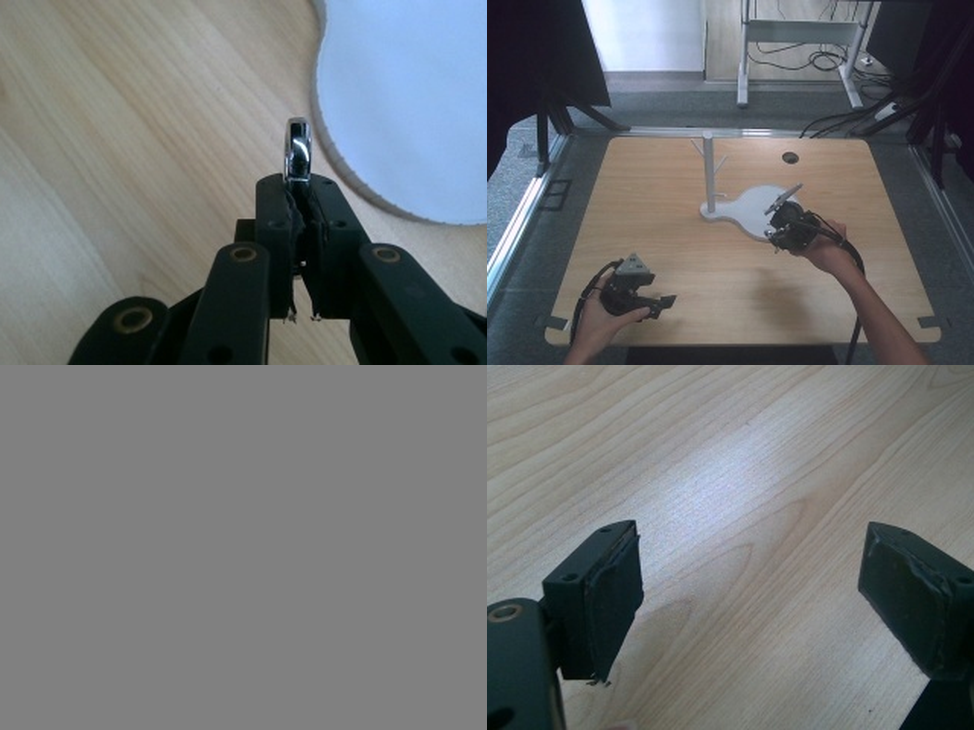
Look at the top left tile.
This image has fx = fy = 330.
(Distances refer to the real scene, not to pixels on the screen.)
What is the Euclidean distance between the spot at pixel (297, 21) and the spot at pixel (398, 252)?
My estimate is 0.189 meters.

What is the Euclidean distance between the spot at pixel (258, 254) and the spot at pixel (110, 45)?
My estimate is 0.197 meters.

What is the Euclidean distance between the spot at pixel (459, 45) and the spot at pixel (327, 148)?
My estimate is 0.109 meters.

